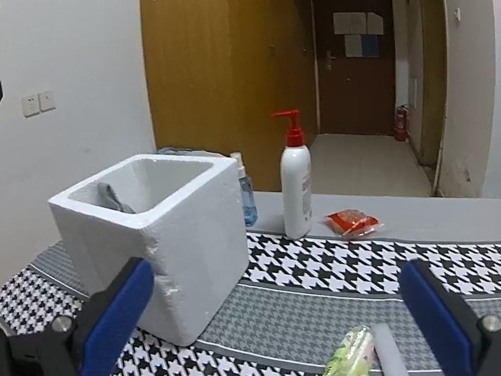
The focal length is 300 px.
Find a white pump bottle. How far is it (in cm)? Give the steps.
Position in the image: (296, 179)
Edge pixels: (280, 175), (311, 173)
Apparent size = √((311 - 280)² + (175 - 173)²) = 31 px
True size ≈ 4.9 cm
Distance from the camera = focal length × true size / apparent size = 300 × 4.9 / 31 = 47.4 cm
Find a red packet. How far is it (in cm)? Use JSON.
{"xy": [349, 222], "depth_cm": 46.2}
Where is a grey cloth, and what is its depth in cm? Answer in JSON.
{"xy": [110, 196], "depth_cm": 32.2}
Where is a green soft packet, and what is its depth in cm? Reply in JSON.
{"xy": [348, 373], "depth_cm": 20.6}
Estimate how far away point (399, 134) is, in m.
3.522
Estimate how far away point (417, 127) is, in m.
2.906
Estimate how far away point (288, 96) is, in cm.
253.5
